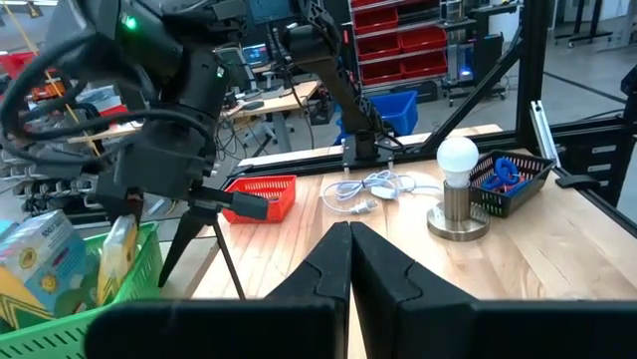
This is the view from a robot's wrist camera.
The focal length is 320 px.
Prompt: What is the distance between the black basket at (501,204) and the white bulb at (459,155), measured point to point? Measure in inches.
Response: 5.0

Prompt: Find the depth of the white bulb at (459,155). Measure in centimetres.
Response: 47.2

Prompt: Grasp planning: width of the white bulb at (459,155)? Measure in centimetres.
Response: 5.5

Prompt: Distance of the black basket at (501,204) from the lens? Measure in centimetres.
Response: 52.0

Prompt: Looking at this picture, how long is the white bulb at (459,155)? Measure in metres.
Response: 0.079

